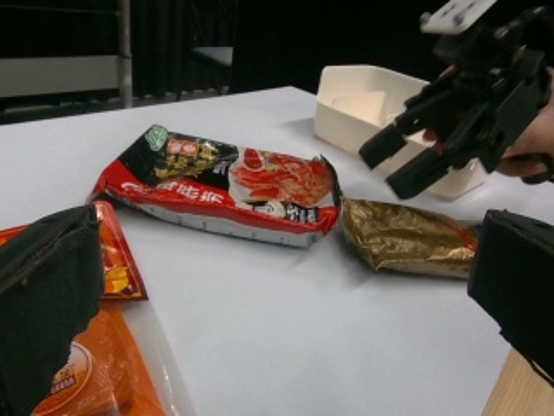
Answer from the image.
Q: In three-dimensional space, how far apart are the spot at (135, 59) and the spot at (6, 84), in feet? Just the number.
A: 3.3
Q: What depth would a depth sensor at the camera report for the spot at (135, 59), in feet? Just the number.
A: 7.7
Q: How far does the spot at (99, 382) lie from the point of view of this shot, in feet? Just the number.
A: 0.5
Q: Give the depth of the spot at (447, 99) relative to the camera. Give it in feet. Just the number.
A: 1.0
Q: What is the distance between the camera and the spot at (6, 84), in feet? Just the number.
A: 4.8
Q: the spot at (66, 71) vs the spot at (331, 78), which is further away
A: spot at (66, 71)
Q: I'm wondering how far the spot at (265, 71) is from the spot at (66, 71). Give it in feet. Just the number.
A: 2.9
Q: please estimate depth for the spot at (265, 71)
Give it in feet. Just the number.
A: 4.9
